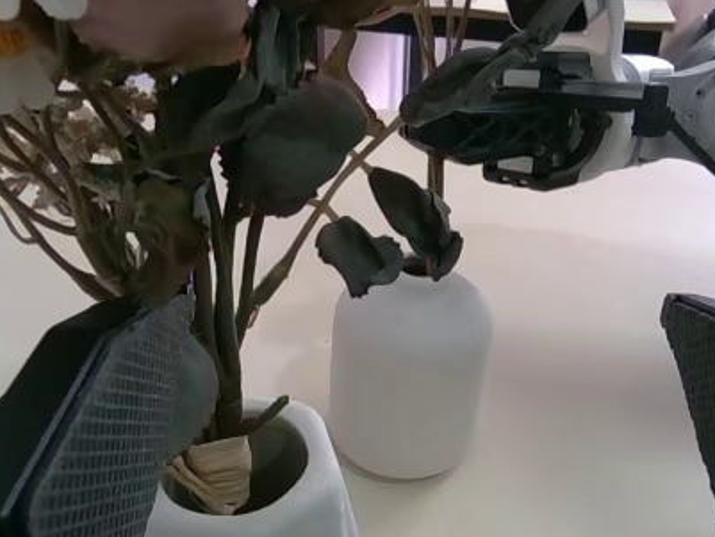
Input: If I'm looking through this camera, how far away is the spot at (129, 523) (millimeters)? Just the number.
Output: 77
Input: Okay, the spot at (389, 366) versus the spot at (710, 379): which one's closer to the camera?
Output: spot at (710, 379)
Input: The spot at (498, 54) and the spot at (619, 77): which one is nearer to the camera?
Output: spot at (498, 54)
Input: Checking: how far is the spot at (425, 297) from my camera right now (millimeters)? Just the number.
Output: 299
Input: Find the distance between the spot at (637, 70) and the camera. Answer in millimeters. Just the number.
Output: 321
